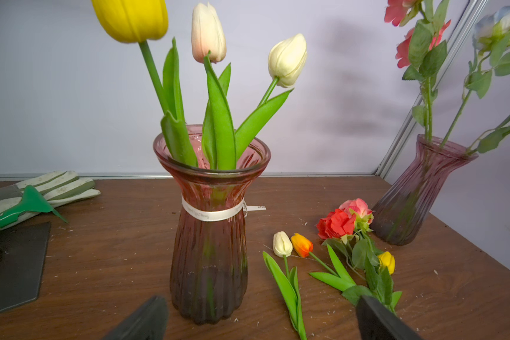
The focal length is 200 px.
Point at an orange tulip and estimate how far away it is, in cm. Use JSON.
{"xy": [303, 246], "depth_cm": 36.9}
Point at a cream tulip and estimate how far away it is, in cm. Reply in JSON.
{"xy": [207, 34], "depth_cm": 18.2}
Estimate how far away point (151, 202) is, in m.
0.42
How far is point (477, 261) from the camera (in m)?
0.48
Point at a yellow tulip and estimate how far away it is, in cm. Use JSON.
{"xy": [132, 16], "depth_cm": 9.6}
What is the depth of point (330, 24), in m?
0.46
